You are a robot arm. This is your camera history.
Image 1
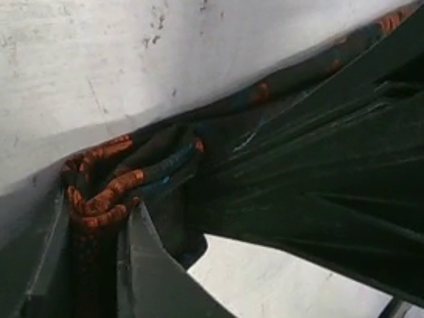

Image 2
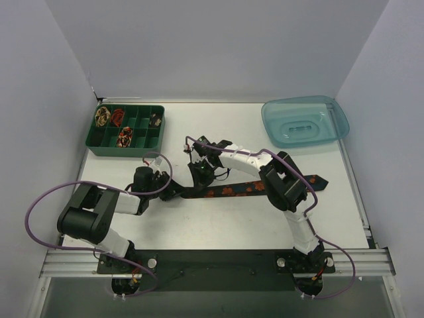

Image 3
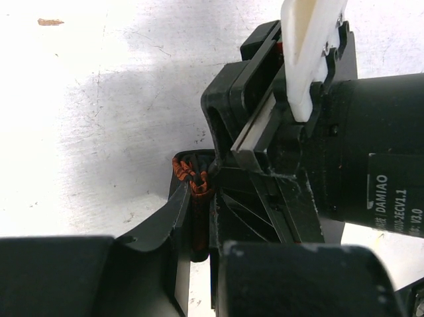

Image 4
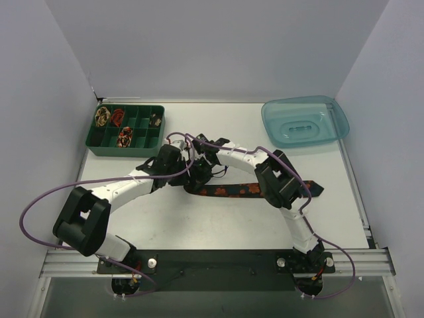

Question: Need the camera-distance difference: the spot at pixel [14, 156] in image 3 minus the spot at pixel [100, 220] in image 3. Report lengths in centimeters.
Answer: about -2.9 cm

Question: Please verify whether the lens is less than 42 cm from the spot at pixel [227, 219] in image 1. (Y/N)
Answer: Y

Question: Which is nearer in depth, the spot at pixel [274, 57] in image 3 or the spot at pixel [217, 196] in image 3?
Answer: the spot at pixel [274, 57] in image 3

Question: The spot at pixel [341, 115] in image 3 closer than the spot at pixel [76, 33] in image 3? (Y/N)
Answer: Y

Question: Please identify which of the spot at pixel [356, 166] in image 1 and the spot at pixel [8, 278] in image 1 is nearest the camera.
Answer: the spot at pixel [8, 278] in image 1

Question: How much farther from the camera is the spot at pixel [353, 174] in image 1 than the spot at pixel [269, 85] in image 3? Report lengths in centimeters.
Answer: 6.9 cm

